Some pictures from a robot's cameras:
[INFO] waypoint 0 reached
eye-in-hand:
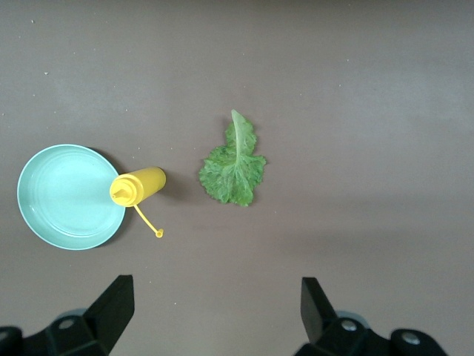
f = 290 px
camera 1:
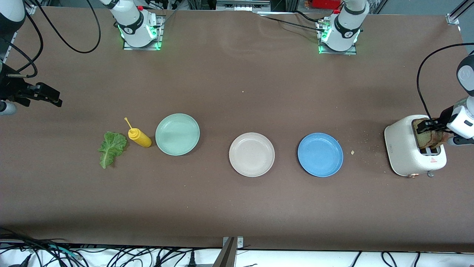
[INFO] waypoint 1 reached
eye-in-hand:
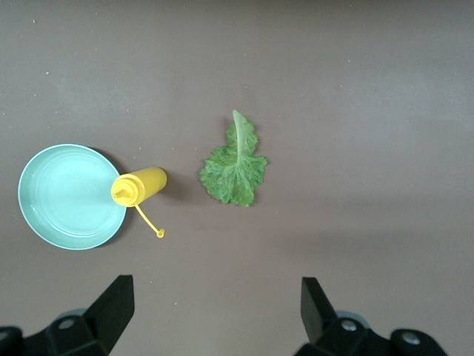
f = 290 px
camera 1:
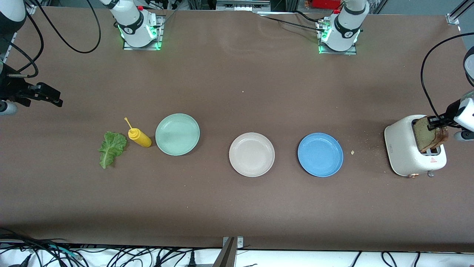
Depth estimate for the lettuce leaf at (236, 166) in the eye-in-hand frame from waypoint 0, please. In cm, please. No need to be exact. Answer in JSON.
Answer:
{"estimate_cm": 52}
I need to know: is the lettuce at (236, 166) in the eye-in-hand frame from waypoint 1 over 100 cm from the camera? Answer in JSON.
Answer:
{"estimate": false}
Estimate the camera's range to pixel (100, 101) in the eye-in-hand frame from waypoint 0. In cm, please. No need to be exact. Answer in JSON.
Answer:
{"estimate_cm": 52}
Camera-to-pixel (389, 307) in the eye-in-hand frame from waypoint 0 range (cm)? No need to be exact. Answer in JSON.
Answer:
{"estimate_cm": 58}
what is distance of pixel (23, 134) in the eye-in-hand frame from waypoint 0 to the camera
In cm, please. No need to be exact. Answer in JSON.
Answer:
{"estimate_cm": 53}
